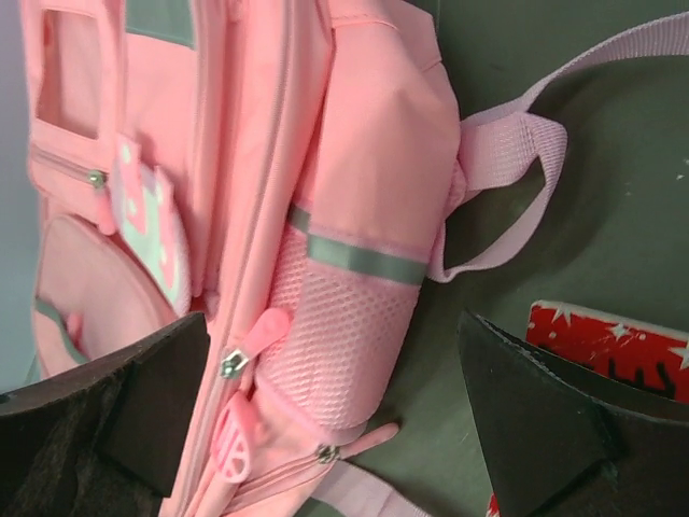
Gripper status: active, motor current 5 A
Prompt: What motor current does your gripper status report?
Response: My gripper status reports a motor current of 5 A.

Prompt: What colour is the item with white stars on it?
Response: Red

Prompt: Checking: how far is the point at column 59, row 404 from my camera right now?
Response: 71 millimeters

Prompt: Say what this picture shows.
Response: A pink backpack with zips and a mesh side pocket lies on a dark surface, seen between your two dark gripper fingers.

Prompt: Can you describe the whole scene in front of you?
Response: A pink backpack fills the left and middle of the view, with its strap loops stretching out to the right over a dark greenish surface. Part of a red item with white stars shows at the right. Your two black gripper fingers reach in from the lower corners.

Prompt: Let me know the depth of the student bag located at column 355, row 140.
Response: 151 millimeters

